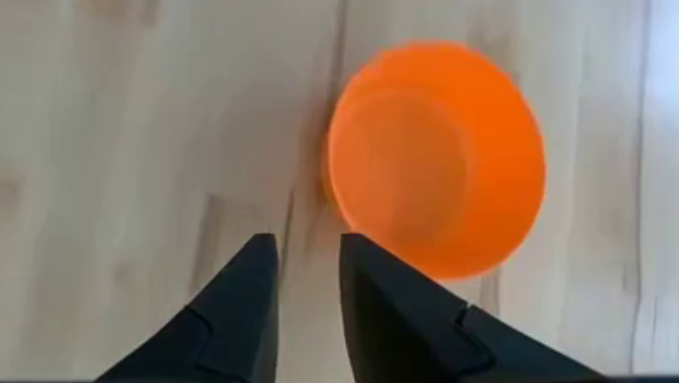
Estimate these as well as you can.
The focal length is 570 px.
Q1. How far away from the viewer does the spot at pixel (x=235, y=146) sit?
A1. 297 mm.

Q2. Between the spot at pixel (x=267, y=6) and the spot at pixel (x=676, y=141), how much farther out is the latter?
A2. 96 mm.

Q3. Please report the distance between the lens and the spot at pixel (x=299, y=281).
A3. 303 mm.

